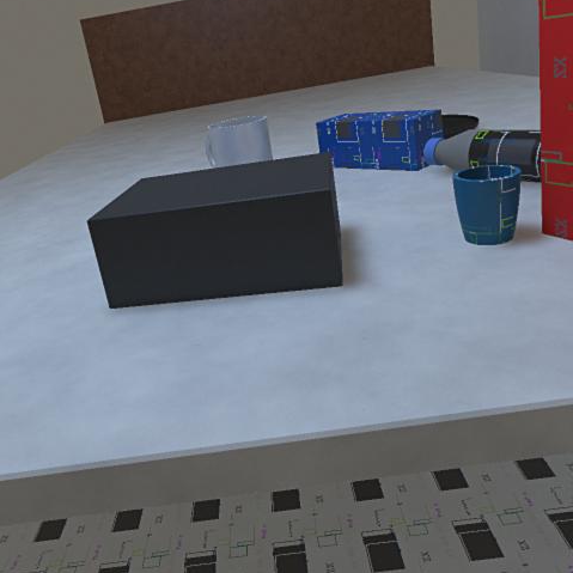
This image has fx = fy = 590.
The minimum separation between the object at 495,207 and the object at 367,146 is 22.4cm.
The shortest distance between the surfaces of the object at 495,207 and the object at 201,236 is 9.0cm.
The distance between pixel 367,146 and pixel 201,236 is 38.2cm.
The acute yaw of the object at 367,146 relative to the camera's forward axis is 43 deg.
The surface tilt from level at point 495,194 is 86 deg.
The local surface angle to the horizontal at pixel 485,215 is 82 deg.
